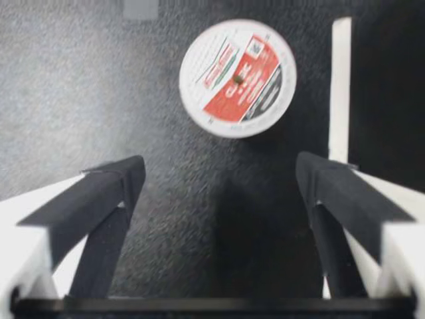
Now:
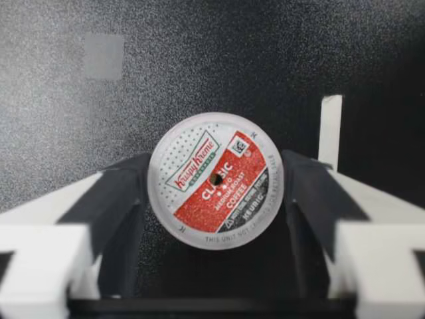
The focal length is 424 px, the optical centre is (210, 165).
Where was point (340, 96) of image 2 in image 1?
[349, 18]
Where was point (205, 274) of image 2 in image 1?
[237, 182]
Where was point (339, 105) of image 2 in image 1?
[349, 25]
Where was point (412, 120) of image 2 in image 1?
[416, 34]
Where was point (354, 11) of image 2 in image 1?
out of view
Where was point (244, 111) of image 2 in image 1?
hidden
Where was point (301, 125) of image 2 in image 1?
[315, 46]
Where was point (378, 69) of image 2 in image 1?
out of view
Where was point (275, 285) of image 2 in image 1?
[301, 188]
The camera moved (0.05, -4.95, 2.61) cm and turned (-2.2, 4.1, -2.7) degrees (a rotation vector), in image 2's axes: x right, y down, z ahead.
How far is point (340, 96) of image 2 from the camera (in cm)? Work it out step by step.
In image 1: (349, 18)
Lens distortion: small
Corrected for the turn = (349, 18) rotated by (2.2, -4.1, 2.7) degrees = (325, 9)
Disparity in y = 9 - 96 = -87 px
Pixels from centre = 9 - 165 = -156 px
Depth = (focal length · move down - pixels from centre · move ahead) / disparity = (424 · (-4.95) - (-156) · 2.61) / (-87) = (-2098.8 - (-407.16)) / (-87) = -1691.64 / (-87) = 19.4 cm
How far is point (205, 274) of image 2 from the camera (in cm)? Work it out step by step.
In image 1: (237, 182)
Lens distortion: small
Corrected for the turn = (237, 182) rotated by (2.2, -4.1, 2.7) degrees = (206, 166)
Disparity in y = 166 - 274 = -108 px
Pixels from centre = 166 - 165 = 1 px
Depth = (focal length · move down - pixels from centre · move ahead) / disparity = (424 · (-4.95) - 1 · 2.61) / (-108) = (-2098.8 - 2.61) / (-108) = -2101.41 / (-108) = 19.5 cm
